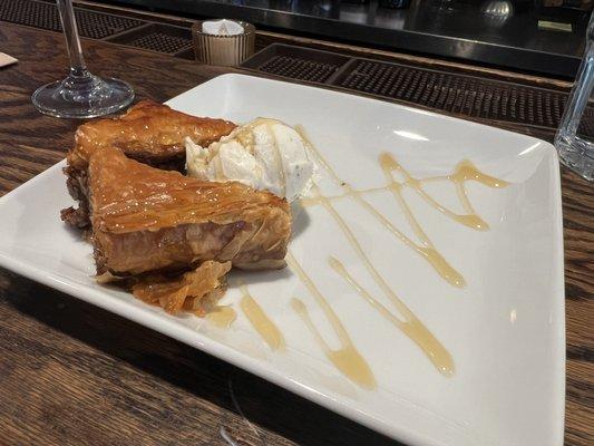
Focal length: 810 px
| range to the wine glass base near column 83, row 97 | 0.564 meters |
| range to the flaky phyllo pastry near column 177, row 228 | 0.373 meters |
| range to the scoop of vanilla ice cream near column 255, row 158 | 0.434 meters |
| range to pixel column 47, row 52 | 0.647 meters |
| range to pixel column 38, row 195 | 0.415 meters |
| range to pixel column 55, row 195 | 0.423 meters |
